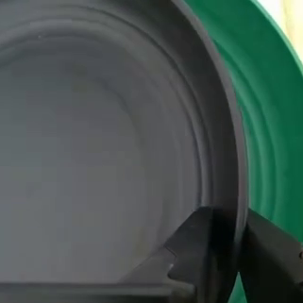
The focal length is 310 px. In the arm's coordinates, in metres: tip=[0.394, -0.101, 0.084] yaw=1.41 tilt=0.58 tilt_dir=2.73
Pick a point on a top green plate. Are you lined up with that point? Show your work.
Top green plate: pixel (296, 142)
Spot straight below the gripper: (190, 231)
Offset right in the image ≈ 0.043 m
Offset up in the image ≈ 0.040 m
Image right, in the arm's axes = (cos(yaw), sin(yaw)) = (cos(1.41), sin(1.41)) = (0.160, 0.987)
Image up, in the arm's axes = (-sin(yaw), cos(yaw)) = (-0.987, 0.160)
Move = offset right · image right + offset up · image up = 0.043 · (0.160, 0.987) + 0.040 · (-0.987, 0.160) = (-0.033, 0.049) m
Target = tip + move = (0.394, -0.101) + (-0.033, 0.049) = (0.361, -0.052) m
Length of the move = √((-0.033)² + 0.049²) = 0.059 m
Lined up (within 0.02 m)? 0.059 ≥ 0.02, so no
